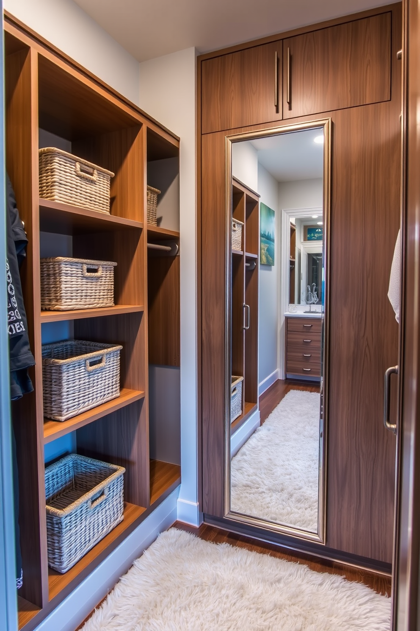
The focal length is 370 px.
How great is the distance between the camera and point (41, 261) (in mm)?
1428

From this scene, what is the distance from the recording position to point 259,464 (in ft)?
6.46

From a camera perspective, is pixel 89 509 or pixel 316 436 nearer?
pixel 89 509

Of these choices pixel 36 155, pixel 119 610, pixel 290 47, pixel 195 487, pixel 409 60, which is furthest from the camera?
pixel 195 487

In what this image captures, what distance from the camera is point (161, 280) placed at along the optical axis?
2.11m

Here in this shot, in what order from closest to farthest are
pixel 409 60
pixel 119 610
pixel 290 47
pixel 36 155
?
pixel 409 60
pixel 36 155
pixel 119 610
pixel 290 47

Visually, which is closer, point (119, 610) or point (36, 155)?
point (36, 155)

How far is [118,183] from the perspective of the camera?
5.83 feet

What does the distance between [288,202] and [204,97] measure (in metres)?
0.71

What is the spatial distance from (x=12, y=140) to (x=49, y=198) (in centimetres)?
21

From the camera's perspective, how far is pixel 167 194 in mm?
2098

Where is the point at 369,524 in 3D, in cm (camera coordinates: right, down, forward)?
(73, 95, 170)

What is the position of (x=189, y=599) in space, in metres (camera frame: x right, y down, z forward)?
(-0.08, 1.17, 1.54)

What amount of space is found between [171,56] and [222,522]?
2.50 metres

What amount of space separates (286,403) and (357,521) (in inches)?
24.0

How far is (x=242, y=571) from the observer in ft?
5.57

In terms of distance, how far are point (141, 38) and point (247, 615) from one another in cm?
263

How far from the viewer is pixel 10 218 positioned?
1.12m

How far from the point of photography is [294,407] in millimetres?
1883

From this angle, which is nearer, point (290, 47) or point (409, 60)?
point (409, 60)

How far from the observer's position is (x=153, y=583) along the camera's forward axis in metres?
1.61

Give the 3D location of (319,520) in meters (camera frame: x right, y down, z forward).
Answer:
(0.53, 0.98, 1.79)

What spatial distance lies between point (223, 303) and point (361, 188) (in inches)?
33.1
